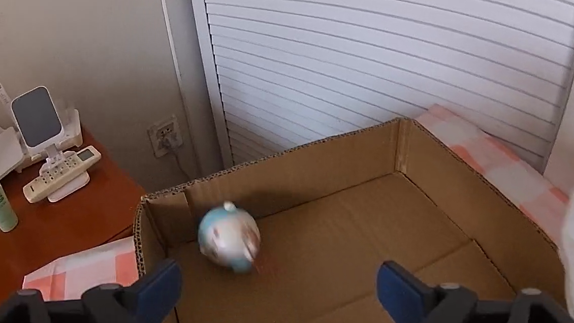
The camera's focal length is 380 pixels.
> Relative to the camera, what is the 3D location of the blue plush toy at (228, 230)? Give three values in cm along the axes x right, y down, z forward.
(-3.6, 4.0, 27.1)
